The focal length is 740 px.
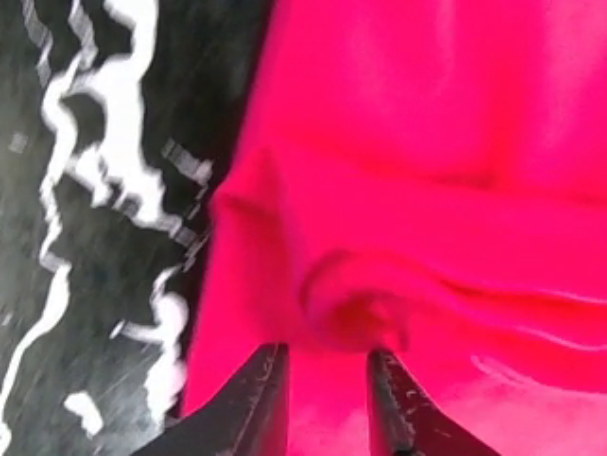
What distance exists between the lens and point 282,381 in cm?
14.0

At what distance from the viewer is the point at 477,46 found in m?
0.161

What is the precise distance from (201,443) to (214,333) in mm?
77

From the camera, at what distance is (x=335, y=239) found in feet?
0.496

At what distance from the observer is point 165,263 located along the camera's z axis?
6.67 inches

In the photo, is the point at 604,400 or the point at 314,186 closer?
the point at 314,186

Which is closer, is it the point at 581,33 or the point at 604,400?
the point at 581,33

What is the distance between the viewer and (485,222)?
160 mm

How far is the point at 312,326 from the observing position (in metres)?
0.158

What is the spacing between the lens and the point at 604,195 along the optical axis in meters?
0.171

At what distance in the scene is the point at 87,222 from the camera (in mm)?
163

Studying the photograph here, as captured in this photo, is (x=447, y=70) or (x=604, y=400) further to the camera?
(x=604, y=400)

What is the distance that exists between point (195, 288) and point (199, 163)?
0.029 m

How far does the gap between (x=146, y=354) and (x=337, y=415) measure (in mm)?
47

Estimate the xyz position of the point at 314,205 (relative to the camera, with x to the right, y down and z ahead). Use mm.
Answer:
(2, -5, 153)

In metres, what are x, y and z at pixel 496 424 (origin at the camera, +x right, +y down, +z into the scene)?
(0.048, 0.049, 0.180)

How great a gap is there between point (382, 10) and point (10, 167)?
8.5 centimetres

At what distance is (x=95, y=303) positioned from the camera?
6.60 inches

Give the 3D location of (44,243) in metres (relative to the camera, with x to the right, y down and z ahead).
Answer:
(-0.056, 0.003, 0.162)

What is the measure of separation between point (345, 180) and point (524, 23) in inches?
2.09

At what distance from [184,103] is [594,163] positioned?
0.308 feet
